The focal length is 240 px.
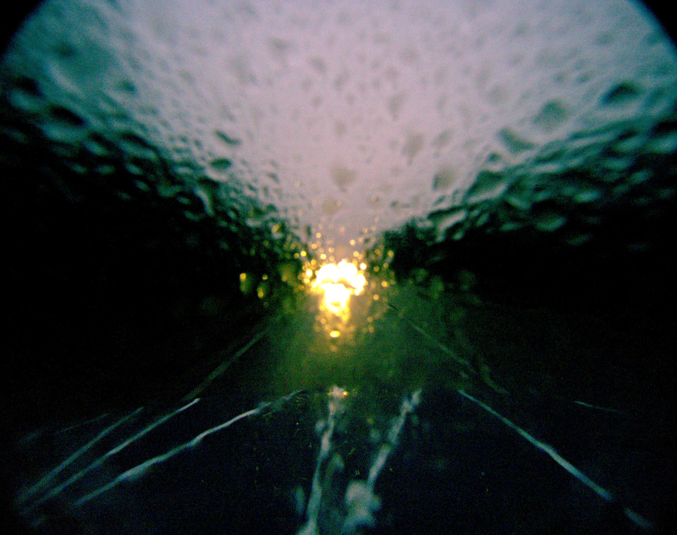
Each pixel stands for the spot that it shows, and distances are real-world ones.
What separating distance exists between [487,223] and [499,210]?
8.28 feet

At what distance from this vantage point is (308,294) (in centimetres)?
1468

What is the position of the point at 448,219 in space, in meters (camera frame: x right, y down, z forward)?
(13.08, -6.05, 28.56)

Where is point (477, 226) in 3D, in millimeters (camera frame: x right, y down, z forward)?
(12349, -3875, 21308)

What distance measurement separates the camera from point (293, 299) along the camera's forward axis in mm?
13147

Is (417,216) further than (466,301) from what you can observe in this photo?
Yes

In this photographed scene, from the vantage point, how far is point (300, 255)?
5141 cm

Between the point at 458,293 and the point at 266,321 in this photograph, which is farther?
the point at 458,293

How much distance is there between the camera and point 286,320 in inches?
307

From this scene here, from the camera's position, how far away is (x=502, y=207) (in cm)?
1606

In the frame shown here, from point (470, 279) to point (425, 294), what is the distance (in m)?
6.27

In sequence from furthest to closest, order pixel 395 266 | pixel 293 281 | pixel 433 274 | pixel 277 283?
pixel 395 266
pixel 293 281
pixel 277 283
pixel 433 274

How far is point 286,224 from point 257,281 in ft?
140

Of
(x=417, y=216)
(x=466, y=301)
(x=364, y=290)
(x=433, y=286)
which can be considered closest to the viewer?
(x=466, y=301)

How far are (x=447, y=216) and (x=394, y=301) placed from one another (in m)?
21.8

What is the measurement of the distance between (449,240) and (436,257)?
13.1 feet

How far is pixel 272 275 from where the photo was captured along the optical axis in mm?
23534

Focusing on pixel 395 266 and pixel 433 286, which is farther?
pixel 395 266

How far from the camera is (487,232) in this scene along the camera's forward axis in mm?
18740

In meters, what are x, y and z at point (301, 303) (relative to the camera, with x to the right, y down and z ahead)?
(-1.83, 1.57, 11.30)

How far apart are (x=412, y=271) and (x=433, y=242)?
5284 millimetres

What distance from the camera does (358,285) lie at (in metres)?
21.0

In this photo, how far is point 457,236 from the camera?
2218 cm
